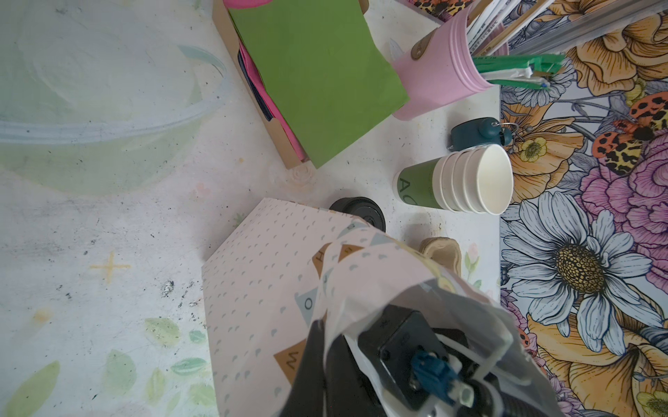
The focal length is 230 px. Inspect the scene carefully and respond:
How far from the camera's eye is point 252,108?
1.058 feet

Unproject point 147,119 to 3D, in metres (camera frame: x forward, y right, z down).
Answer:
(0.268, -0.203, -0.087)

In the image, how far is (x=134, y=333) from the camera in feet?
0.860

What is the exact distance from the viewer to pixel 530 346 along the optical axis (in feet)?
2.078

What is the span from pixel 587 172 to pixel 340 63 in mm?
633

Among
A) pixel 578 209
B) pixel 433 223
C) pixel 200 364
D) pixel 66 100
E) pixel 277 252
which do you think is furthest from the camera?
pixel 578 209

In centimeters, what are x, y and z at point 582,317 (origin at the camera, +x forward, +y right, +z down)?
(54.9, 60.2, 25.6)

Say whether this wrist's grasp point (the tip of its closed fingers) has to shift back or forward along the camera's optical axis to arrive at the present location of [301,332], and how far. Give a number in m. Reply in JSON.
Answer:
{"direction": "forward", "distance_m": 0.021}

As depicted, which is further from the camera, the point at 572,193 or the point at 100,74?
the point at 572,193

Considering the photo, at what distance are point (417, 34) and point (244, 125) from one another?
1.325 ft

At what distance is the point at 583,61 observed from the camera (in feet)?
1.803

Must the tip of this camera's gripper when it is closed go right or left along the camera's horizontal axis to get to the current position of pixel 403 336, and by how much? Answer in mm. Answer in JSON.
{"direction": "right", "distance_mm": 41}

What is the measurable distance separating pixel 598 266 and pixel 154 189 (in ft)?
2.833

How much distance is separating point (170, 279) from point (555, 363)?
2.869 feet

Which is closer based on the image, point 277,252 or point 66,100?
point 277,252

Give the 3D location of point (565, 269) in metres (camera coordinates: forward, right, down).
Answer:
(0.574, 0.588, 0.157)

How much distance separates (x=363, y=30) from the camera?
35.5 cm

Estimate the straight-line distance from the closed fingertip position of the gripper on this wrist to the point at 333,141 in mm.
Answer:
253

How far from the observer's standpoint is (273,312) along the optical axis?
0.141 meters

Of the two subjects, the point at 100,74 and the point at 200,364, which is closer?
the point at 100,74

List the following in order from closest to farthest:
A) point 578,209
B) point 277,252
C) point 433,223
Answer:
1. point 277,252
2. point 433,223
3. point 578,209

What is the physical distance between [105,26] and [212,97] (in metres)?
0.116

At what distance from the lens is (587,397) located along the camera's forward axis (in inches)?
21.42

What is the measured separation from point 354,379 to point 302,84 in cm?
31.0

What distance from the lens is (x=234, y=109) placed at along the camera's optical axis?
0.312 m

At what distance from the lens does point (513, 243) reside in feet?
2.189

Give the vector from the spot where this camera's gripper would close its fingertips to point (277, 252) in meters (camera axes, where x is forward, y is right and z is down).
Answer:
(0.098, -0.039, -0.011)
